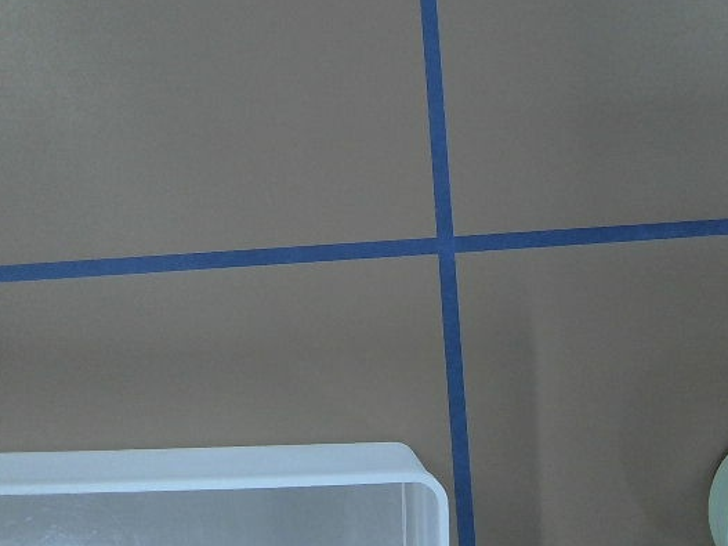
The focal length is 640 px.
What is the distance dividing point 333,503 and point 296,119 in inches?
8.93

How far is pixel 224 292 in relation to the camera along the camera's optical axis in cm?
38.2

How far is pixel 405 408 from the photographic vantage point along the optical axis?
37.8 cm

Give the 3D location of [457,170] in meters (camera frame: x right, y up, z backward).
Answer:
(0.056, 0.061, -0.381)

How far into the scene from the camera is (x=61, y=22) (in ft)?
1.276

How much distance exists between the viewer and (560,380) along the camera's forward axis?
37.6 centimetres

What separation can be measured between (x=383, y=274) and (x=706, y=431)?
21.3 cm

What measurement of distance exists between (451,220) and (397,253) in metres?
0.038

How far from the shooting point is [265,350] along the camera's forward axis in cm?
38.1

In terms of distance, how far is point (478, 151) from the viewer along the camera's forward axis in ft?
1.251

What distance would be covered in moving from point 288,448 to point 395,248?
132mm

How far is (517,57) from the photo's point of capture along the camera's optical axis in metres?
0.382

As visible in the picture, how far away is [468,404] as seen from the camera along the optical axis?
0.377 meters

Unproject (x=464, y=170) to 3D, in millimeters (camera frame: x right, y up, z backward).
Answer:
(60, 61, -381)

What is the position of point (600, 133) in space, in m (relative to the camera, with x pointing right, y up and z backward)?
(0.142, 0.084, -0.380)

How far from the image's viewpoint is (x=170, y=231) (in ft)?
1.260

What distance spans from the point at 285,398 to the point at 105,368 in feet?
0.349

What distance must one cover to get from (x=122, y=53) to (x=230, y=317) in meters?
0.170
